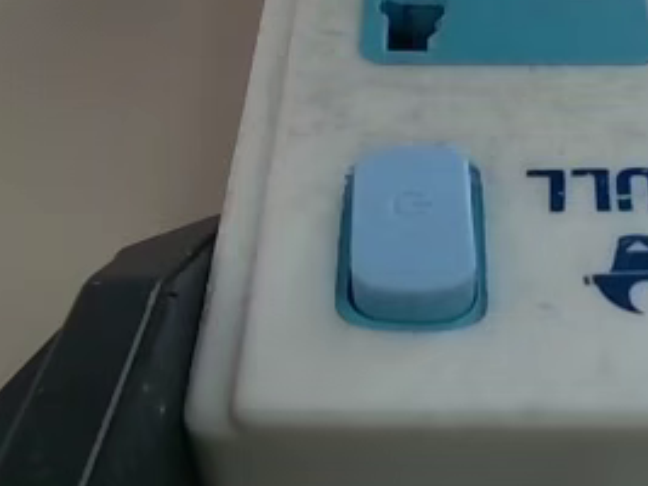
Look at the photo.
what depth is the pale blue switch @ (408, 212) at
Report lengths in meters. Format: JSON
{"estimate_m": 0.08}
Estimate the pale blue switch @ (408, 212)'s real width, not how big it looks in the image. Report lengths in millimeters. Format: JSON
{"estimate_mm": 11}
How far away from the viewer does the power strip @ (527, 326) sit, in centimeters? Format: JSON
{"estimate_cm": 8}
